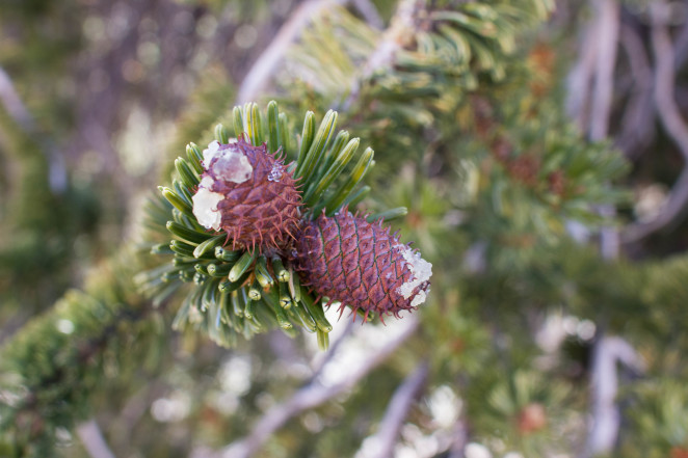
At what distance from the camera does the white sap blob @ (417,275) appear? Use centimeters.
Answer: Looks like 26.3 centimeters.
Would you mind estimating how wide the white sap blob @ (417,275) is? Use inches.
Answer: Just about 0.6 inches.
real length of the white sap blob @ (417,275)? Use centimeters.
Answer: That's around 2.6 centimeters.
